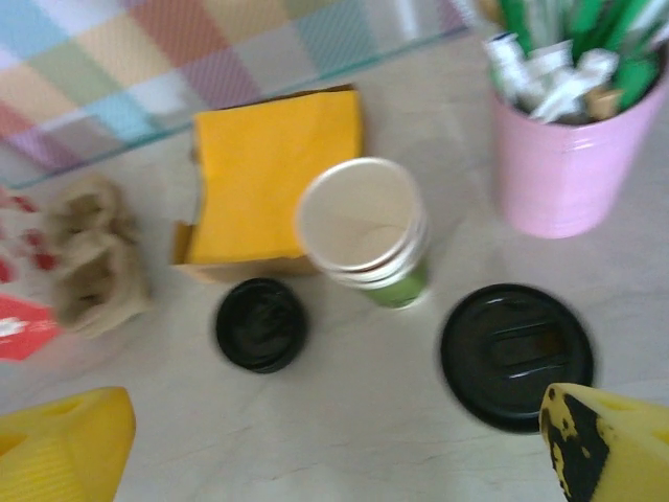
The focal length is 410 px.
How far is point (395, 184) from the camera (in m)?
0.300
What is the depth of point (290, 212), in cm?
44.2
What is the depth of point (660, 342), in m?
0.313
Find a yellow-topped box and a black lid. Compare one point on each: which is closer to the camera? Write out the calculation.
Yellow-topped box: pixel (263, 151), depth ≈ 48.2 cm
Black lid: pixel (512, 340), depth ≈ 24.1 cm
Compare the depths: 24.1 < 48.2
Closer: black lid
